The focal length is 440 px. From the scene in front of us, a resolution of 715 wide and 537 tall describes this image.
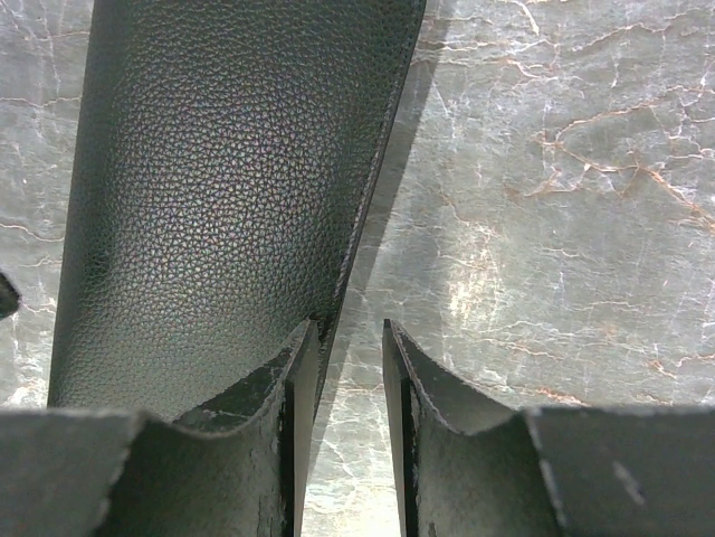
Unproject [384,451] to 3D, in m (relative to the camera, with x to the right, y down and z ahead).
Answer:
(0.012, 0.075, 0.179)

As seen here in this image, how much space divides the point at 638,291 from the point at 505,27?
0.342 feet

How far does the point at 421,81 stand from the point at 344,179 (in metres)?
0.048

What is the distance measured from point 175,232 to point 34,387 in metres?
0.114

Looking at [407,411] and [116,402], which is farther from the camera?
[116,402]

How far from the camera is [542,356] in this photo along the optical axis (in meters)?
0.165

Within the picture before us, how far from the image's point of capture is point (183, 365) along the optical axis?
0.161 meters

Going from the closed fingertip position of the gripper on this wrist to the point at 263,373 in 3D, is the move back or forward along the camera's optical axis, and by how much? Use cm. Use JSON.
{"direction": "back", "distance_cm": 5.1}

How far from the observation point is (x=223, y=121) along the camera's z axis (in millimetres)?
142

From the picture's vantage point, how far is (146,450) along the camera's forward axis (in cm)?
3.4

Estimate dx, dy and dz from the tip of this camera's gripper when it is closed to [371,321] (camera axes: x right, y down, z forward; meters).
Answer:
(0.008, -0.001, 0.021)

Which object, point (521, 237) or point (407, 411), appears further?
point (521, 237)

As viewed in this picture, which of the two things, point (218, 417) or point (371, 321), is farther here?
point (371, 321)

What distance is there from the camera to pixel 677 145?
0.147m

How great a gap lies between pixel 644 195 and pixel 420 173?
3.08 inches

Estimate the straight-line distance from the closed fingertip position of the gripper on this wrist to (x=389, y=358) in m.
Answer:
0.032

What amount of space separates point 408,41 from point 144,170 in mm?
96

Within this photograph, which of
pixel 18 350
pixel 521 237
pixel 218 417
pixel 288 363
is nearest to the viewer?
pixel 218 417

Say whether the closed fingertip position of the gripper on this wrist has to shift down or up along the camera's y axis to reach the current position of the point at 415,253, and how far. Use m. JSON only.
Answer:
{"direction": "up", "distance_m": 0.027}

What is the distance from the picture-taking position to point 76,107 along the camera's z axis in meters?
0.169

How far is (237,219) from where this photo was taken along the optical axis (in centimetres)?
14.7

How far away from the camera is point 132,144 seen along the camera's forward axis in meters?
0.146

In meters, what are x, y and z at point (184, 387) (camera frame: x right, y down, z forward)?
(-0.064, 0.044, 0.164)

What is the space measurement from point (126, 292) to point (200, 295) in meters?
0.028

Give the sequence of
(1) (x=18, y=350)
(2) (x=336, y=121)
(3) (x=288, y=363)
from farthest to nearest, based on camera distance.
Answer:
(1) (x=18, y=350)
(2) (x=336, y=121)
(3) (x=288, y=363)

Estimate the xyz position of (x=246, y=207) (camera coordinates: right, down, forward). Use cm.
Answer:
(-3.6, -2.1, 14.6)

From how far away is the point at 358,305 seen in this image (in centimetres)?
17.0
